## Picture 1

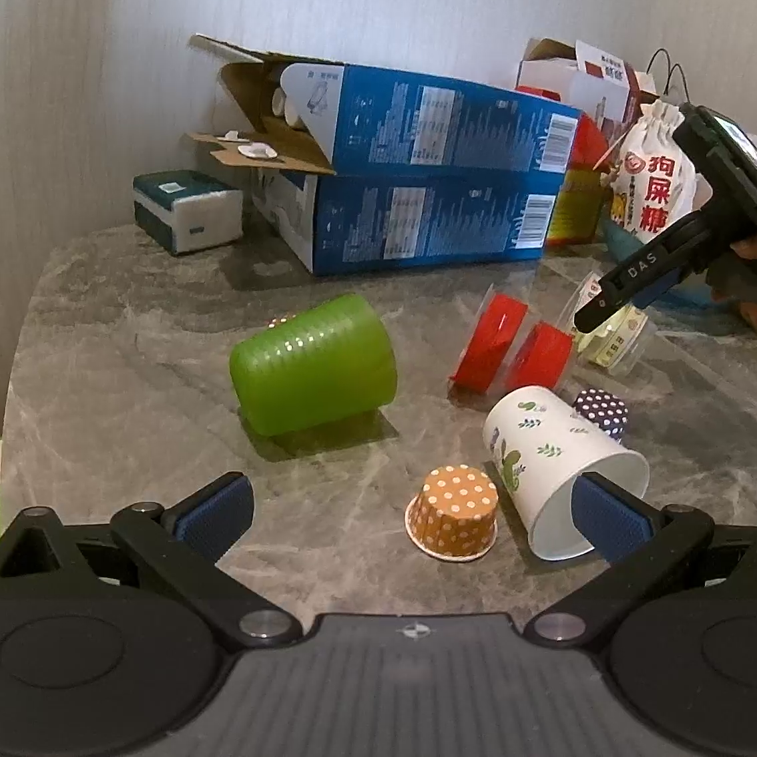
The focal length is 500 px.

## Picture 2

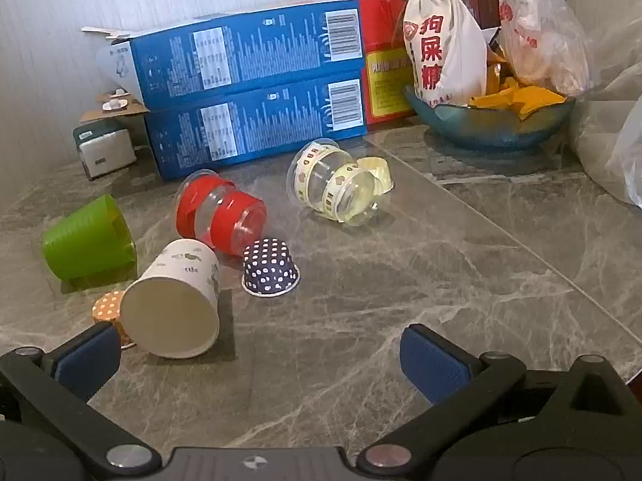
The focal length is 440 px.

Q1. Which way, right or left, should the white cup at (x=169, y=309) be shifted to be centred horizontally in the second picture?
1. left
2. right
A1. 2

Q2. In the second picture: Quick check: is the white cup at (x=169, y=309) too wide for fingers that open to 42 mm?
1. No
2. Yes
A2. 2

